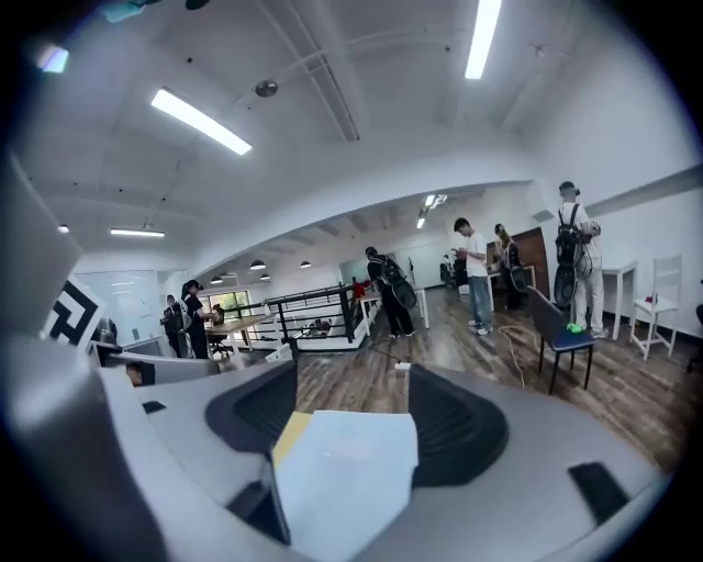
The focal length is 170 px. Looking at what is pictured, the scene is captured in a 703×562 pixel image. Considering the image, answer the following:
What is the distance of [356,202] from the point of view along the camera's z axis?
249.3 cm

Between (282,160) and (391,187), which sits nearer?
(391,187)

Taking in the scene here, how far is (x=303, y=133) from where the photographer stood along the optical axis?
7.129ft

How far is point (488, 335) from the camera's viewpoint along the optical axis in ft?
6.583

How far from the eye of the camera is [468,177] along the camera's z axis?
2022mm

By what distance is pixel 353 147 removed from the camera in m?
2.402

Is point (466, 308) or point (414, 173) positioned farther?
point (466, 308)

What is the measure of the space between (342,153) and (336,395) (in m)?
3.548

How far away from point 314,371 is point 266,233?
8.636ft

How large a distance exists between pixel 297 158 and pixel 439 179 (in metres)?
2.579

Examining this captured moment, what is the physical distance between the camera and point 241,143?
1.326 metres

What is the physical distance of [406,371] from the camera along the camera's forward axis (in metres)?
1.705

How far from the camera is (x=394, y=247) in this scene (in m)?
6.410

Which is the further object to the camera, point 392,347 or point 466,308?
point 466,308

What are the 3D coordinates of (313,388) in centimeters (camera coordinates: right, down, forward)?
(-47.0, 121.2, 167.6)

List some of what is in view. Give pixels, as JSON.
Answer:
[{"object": "table", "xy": [291, 436]}]

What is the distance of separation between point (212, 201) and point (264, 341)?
3721 millimetres

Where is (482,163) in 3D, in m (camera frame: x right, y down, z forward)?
(2.065, -1.926, 1.926)
